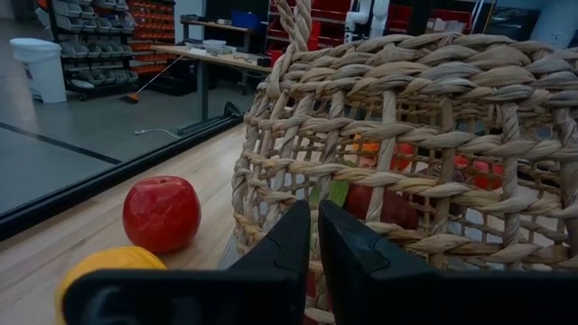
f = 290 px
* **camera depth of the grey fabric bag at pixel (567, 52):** No grey fabric bag in this image
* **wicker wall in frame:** Yes
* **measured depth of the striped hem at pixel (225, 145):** Striped hem not found
